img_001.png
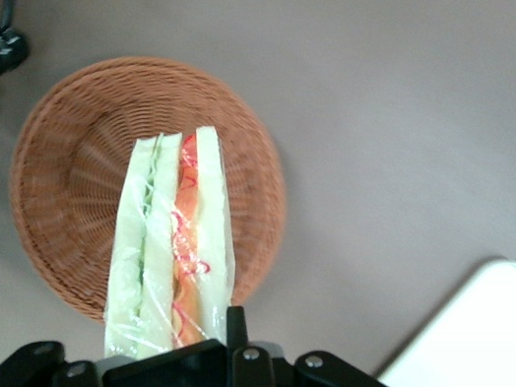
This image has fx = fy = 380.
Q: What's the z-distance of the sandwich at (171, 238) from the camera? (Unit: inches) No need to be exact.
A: 6
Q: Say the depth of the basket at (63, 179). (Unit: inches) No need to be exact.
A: 18
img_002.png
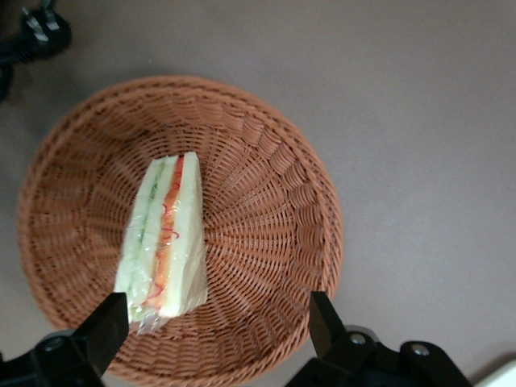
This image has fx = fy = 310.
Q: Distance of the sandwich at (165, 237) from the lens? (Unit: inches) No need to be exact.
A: 10
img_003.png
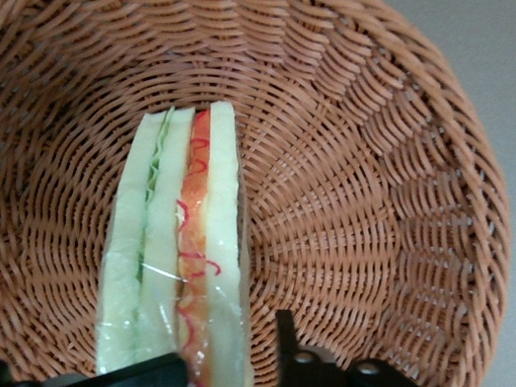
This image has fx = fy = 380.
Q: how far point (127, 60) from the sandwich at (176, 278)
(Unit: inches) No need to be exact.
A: 5
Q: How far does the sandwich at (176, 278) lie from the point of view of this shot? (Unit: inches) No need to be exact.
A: 6
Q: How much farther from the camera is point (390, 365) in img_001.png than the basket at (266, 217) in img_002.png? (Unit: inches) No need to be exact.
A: 5
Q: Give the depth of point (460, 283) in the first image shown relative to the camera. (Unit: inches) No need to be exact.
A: 17
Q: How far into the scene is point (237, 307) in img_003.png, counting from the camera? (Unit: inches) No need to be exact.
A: 6
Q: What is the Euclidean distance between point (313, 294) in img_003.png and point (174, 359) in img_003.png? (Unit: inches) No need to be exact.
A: 4
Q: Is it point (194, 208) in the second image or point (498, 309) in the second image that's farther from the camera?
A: point (498, 309) in the second image
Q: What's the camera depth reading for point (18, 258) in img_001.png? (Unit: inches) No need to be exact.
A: 19
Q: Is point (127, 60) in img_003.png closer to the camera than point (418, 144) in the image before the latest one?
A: yep
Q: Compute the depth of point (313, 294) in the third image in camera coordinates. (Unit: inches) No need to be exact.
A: 9
